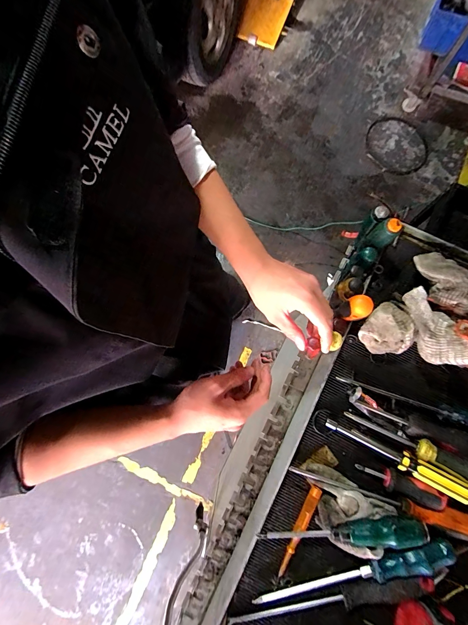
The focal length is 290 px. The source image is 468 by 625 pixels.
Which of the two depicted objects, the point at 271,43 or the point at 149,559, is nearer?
the point at 149,559

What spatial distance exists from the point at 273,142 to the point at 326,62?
0.645m

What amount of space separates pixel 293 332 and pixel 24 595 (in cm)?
176.8

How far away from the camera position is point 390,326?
0.400m

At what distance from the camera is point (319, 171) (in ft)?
5.300

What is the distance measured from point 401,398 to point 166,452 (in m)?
1.169

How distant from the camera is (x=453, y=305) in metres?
0.380

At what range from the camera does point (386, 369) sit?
16.89 inches

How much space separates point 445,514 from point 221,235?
453 millimetres

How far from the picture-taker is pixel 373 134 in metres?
1.665

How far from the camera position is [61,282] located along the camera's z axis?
5.58 inches

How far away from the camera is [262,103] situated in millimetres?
1715

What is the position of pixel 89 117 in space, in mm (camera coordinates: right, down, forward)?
(-87, -118, 174)

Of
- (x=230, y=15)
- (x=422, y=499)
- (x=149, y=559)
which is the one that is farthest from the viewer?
(x=230, y=15)

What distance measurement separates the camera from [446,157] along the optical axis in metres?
1.664

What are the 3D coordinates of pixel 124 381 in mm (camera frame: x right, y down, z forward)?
(-108, 68, 283)

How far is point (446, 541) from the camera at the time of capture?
0.347 meters

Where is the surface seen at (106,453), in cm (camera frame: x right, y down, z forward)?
(-15.2, 16.8, 34.5)

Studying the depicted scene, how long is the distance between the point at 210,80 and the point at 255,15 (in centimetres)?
55.4

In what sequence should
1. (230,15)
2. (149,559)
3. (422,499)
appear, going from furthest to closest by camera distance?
1. (230,15)
2. (149,559)
3. (422,499)

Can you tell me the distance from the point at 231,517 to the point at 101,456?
225mm

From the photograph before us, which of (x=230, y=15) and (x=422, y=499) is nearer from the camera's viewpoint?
(x=422, y=499)

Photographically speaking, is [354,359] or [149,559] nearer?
[354,359]
